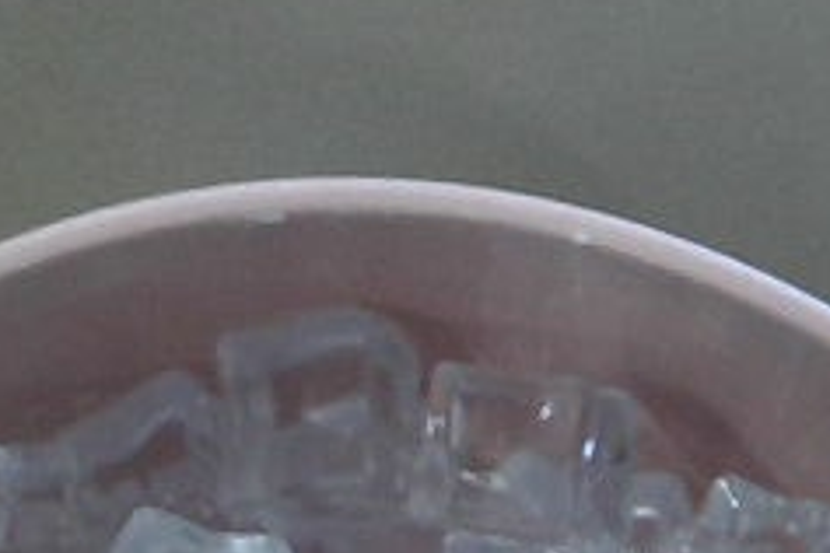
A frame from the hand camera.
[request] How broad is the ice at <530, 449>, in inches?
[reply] Around 1.0 inches.
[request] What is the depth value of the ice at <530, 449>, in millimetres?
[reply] Around 204 millimetres.
